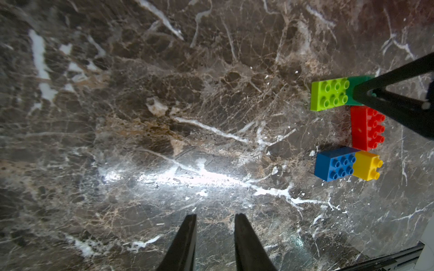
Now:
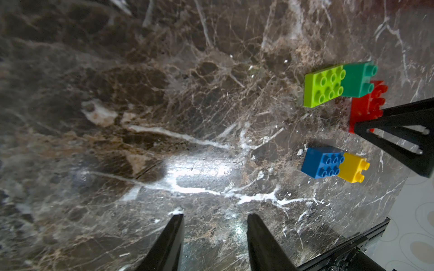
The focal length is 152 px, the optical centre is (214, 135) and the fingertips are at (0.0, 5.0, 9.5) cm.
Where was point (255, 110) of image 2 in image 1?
[270, 111]
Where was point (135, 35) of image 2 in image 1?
[184, 53]
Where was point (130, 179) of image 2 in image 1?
[171, 159]
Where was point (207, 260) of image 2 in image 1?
[225, 246]
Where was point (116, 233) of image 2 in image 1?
[156, 203]
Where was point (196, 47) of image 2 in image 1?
[225, 61]
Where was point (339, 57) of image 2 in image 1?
[346, 69]
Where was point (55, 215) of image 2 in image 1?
[119, 180]
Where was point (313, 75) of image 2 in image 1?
[318, 82]
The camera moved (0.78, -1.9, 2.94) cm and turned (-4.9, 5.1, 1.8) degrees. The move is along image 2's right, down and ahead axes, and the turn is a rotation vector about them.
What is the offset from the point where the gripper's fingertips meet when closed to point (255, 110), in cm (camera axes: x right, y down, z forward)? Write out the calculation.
Same point in image 1: (270, 111)
Lens distortion: small
With the camera's turn undone = (270, 111) rotated by (4.9, -5.1, -1.8) degrees = (255, 97)
Disparity in y = 97 - 110 = -13 px
Pixels from centre = 97 - 135 = -38 px
Depth = (focal length * move down - pixels from centre * move ahead) / disparity = (152 * (-1.9) - (-38) * 2.94) / (-13) = (-288.8 - (-111.72)) / (-13) = -177.08 / (-13) = 13.6 cm
Right of the camera: about 3.6 cm
Down from the camera: about -2.1 cm
Offset = (right, down, depth) - fingertips = (3.6, -2.1, 13.6) - (0.0, 5.0, 9.5) = (3.6, -7.1, 4.1) cm
If I closed now, would that point be between the fingertips? no
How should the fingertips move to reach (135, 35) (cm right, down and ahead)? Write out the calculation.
Same point in image 1: (184, 53)
Lens distortion: small
With the camera's turn undone = (184, 53) rotated by (4.9, -5.1, -1.8) degrees = (165, 34)
Disparity in x = 165 - 135 = 30 px
Pixels from centre = 165 - 214 = -49 px
Depth = (focal length * move right - pixels from centre * move ahead) / disparity = (152 * 0.78 - (-49) * 2.94) / 30 = (118.56 - (-144.06)) / 30 = 262.62 / 30 = 8.8 cm
Right of the camera: about -4.6 cm
Down from the camera: about -5.4 cm
Offset = (right, down, depth) - fingertips = (-4.6, -5.4, 8.8) - (0.0, 5.0, 9.5) = (-4.6, -10.4, -0.7) cm
If I closed now, would that point be between the fingertips? no
